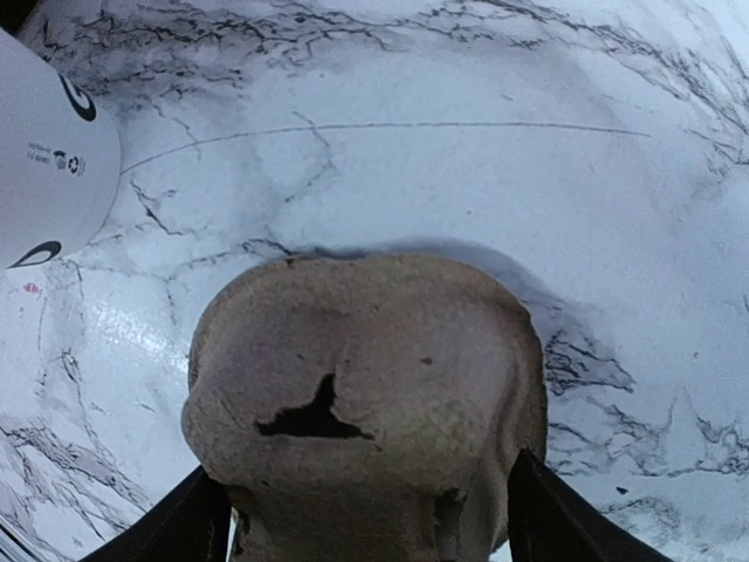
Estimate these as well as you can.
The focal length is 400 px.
Which way is the white canister at pixel [59, 139] from the hand, and how far along each of the hand's axes? In millimetres, please.
83 to the left / 85 up / 29 forward
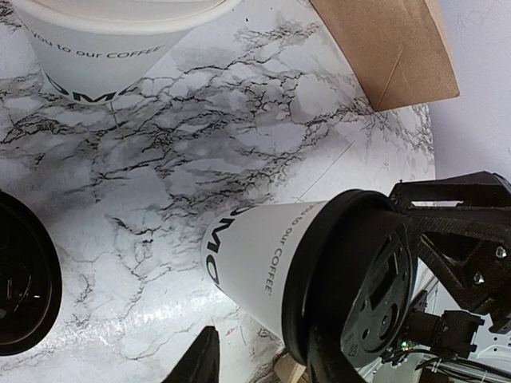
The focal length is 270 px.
Which way is the cup at pixel [93, 59] from the hand, and how far along each of the hand's axes? In millimetres, please.
53 to the left / 99 up / 15 forward
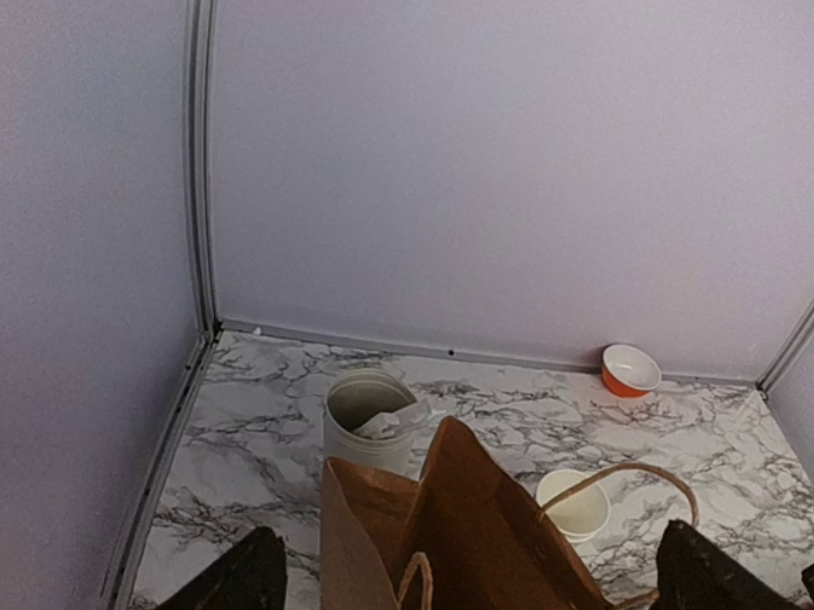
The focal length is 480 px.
Which way is the brown paper bag at pixel [508, 573] from the hand, and how far along each of the hand's axes? In millimetres, please.
29 to the right / 210 down / 133 forward
